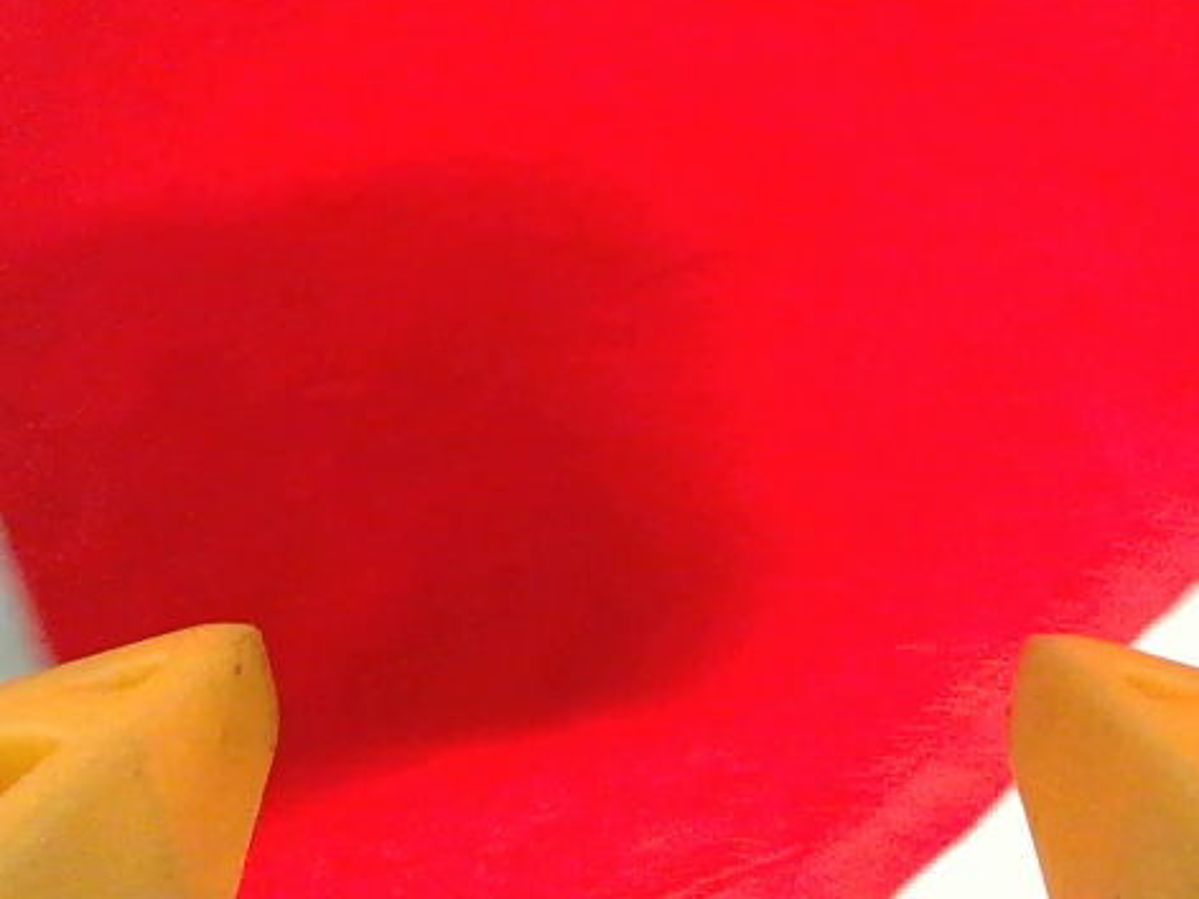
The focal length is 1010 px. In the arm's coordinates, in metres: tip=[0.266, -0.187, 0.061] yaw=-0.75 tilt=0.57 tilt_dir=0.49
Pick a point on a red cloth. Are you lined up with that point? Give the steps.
Red cloth: pixel (627, 220)
Going straight down, the gripper lands at: (573, 588)
Gap right in the picture ~ 0.007 m
Gap up in the picture ~ 0.051 m
Picture right, in the arm's axes = (cos(yaw), sin(yaw)) = (cos(-0.75), sin(-0.75)) = (0.732, -0.682)
Picture up, in the arm's axes = (-sin(yaw), cos(yaw)) = (0.682, 0.732)
Move = gap right * picture right + gap up * picture up = 0.007 * (0.732, -0.682) + 0.051 * (0.682, 0.732) = (0.040, 0.033) m
New position = tip + move = (0.266, -0.187) + (0.040, 0.033) = (0.306, -0.154) m
Length of the move = sqrt(0.040**2 + 0.033**2) = 0.052 m
Lined up (within 0.02 m)? 0.052 >= 0.02, so no
